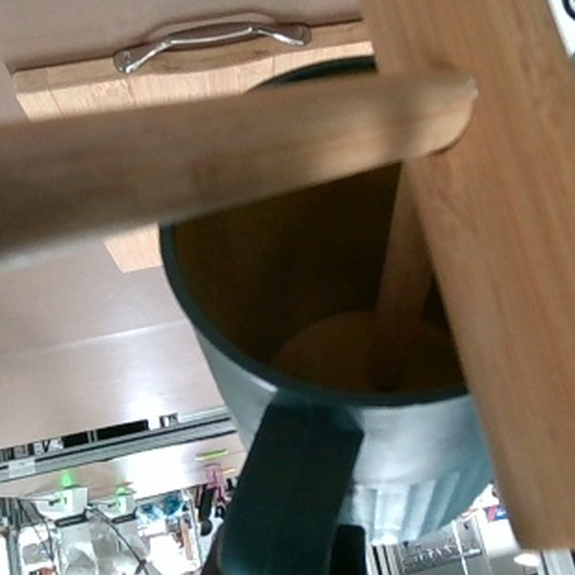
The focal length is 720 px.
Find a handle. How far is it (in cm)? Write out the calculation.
Position in the image: (288, 507)
Endpoints: (236, 487), (341, 511)
Span in pixels = √((341 - 236)² + (511 - 487)²) = 108 px
Physical span ≈ 1.8 cm
Depth = focal length · physical span / span in pixels = 720 · 1.8 / 108 = 12.0 cm
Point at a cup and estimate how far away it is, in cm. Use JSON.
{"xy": [347, 423], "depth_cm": 12.6}
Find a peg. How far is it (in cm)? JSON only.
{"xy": [106, 173], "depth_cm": 6.8}
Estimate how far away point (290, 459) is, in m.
0.12
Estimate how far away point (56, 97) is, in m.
0.43
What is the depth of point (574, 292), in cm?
9.1
